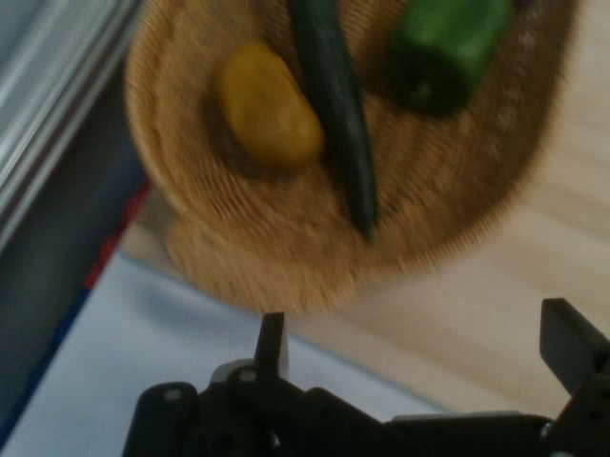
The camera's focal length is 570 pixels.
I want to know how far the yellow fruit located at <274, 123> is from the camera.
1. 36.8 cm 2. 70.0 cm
1
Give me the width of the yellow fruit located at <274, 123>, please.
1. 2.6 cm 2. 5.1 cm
2
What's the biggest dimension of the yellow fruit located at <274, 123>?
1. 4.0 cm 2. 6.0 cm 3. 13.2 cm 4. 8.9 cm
4
